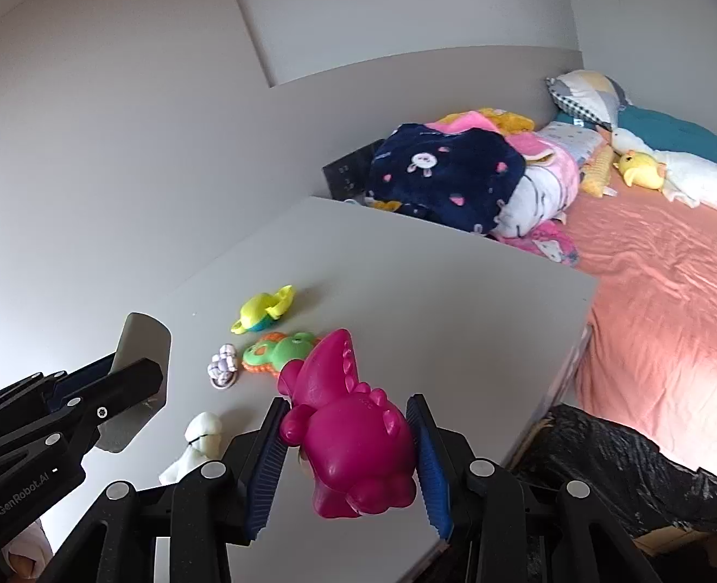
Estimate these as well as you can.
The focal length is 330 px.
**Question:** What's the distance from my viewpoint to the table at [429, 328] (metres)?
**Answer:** The camera is 0.285 m from the table at [429, 328].

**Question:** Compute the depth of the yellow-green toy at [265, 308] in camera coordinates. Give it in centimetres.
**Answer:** It's roughly 32.1 cm from the lens.

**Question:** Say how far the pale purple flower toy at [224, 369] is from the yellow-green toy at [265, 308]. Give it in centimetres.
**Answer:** Around 7.2 cm, point to point.

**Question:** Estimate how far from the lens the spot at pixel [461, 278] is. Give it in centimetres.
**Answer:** About 32.2 cm from the camera.

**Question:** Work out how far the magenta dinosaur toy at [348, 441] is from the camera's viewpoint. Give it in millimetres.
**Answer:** Its depth is about 85 mm.

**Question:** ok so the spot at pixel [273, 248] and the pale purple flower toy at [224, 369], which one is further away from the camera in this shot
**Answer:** The spot at pixel [273, 248] is the farther one.

